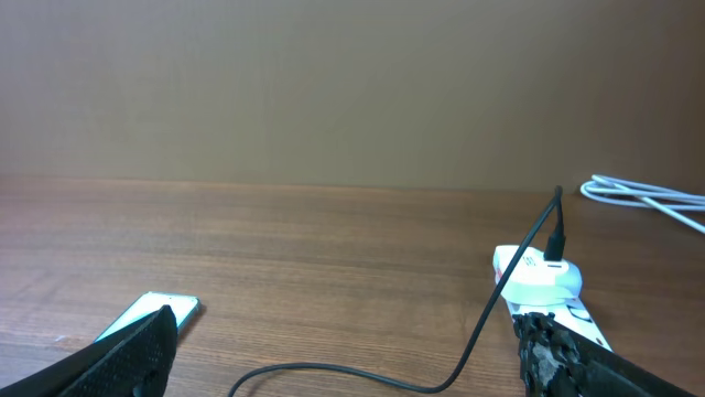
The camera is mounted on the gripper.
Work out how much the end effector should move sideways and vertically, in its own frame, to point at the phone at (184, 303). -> Left 0.168 meters, down 0.175 meters
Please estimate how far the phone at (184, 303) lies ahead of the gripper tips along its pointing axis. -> About 0.209 meters
